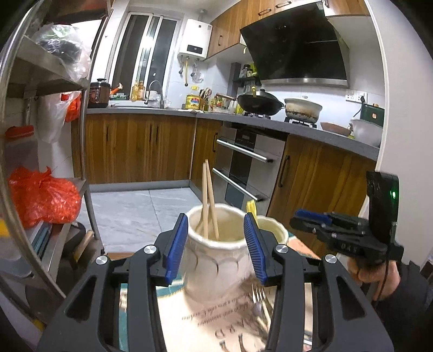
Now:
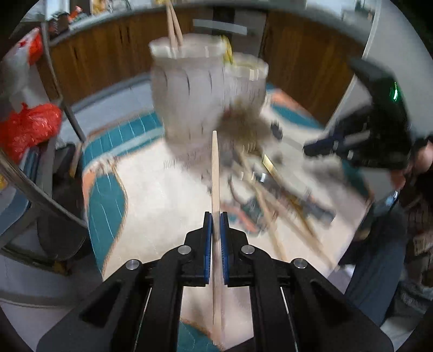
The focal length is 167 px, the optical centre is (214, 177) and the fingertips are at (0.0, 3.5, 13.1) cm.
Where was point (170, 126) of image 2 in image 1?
[193, 286]
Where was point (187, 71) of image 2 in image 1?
[217, 258]
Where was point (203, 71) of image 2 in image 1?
[231, 259]
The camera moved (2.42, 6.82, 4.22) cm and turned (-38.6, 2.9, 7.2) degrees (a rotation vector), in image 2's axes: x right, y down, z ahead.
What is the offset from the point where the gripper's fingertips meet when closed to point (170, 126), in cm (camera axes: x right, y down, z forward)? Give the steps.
Match in image 1: (193, 286)
Lens distortion: too large to triangulate
Depth ≈ 20.2 cm
Right of the camera ≈ -5.6 cm
Down from the camera ≈ -6.6 cm
From the fingertips = (right, down, depth) − fingertips = (-5.6, -6.6, 20.2) − (0.0, 3.5, 13.1) = (-5.6, -10.1, 7.1) cm
Is that point where the fingertips would close? no
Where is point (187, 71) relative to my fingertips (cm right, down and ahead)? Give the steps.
Match in image 1: (217, 258)
Lens distortion: too large to triangulate
Depth ≈ 13.6 cm
Right of the camera ≈ -2.6 cm
Down from the camera ≈ -10.3 cm
From the fingertips = (right, down, depth) − fingertips = (-2.6, -10.3, 13.6) − (0.0, 3.5, 13.1) = (-2.6, -13.8, 0.5) cm
Is that point where the fingertips would close? no
